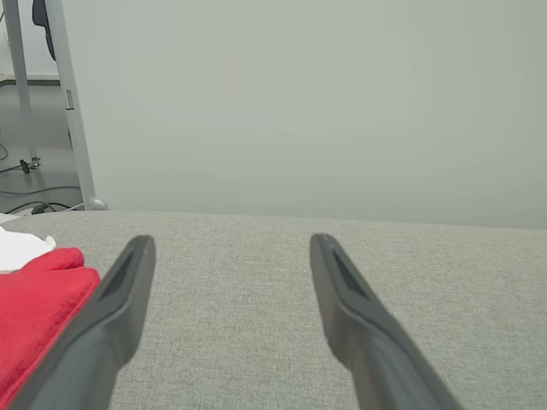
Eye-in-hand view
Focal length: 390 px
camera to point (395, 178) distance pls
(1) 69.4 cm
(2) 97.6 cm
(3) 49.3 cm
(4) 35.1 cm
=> 1
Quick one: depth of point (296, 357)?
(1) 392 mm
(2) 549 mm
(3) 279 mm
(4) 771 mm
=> 3
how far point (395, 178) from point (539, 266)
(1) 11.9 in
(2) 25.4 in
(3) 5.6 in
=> 1
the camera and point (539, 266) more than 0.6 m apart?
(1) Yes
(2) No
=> 2
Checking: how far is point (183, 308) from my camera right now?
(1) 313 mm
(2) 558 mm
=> 1
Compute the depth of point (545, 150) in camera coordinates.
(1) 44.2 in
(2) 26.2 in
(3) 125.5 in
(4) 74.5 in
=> 2
